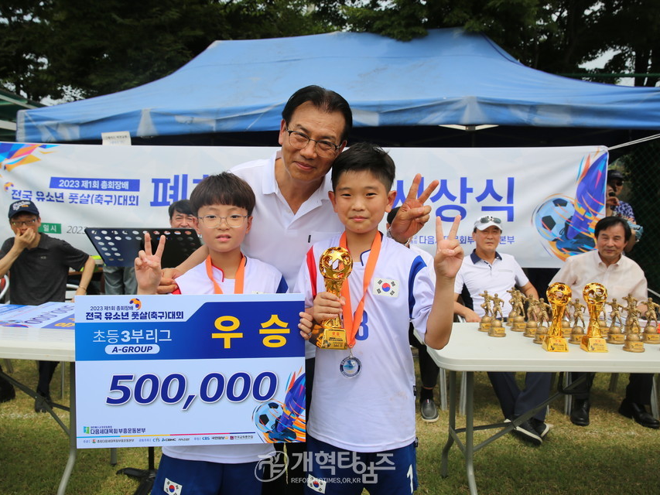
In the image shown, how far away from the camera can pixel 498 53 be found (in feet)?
20.9

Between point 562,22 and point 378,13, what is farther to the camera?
point 562,22

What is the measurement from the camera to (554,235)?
15.2 feet

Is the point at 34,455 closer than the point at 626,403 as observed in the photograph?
Yes

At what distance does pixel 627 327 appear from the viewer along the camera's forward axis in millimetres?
2514

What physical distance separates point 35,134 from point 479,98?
466 cm

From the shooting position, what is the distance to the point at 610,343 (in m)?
2.53

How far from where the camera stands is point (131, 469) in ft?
9.25

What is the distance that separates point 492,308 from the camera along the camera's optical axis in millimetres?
4073

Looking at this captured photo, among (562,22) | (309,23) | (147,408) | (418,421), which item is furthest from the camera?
(309,23)

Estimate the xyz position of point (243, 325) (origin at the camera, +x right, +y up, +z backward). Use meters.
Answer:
(-0.27, -0.24, -1.58)

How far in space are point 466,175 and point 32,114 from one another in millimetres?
4611

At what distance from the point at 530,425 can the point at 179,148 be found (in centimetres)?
377

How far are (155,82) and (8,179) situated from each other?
91.2 inches

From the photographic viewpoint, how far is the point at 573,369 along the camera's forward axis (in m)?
2.17

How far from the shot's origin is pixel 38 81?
12121 millimetres

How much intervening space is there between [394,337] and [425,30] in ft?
19.6

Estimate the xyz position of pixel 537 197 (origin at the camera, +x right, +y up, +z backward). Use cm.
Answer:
(188, 45, -466)

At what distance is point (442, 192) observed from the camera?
4701 millimetres

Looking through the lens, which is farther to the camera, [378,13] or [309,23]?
[309,23]

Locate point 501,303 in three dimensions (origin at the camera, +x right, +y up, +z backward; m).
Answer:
(0.96, -0.32, -2.87)

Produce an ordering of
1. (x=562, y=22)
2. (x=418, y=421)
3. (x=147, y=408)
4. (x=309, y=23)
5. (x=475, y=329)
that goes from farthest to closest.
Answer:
(x=309, y=23) → (x=562, y=22) → (x=418, y=421) → (x=475, y=329) → (x=147, y=408)

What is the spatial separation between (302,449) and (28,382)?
346 centimetres
